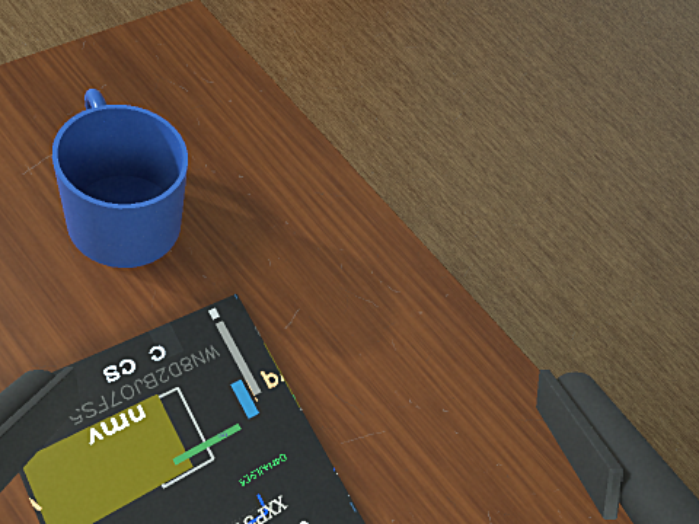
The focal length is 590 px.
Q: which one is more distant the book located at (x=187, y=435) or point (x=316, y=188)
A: Point (x=316, y=188) is deeper.
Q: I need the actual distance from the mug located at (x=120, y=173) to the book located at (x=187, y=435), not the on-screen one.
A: Roughly 0.206 m.
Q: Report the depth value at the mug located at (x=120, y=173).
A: Close to 0.451 m.
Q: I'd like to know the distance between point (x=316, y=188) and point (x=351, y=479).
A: ~0.238 m
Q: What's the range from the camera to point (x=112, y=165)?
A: The depth is 0.438 m.
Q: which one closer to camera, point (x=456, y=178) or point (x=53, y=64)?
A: Point (x=53, y=64) is closer to the camera.
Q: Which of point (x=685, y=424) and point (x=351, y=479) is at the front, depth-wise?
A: Going with point (x=351, y=479).
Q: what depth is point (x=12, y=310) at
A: About 0.389 m from the camera.
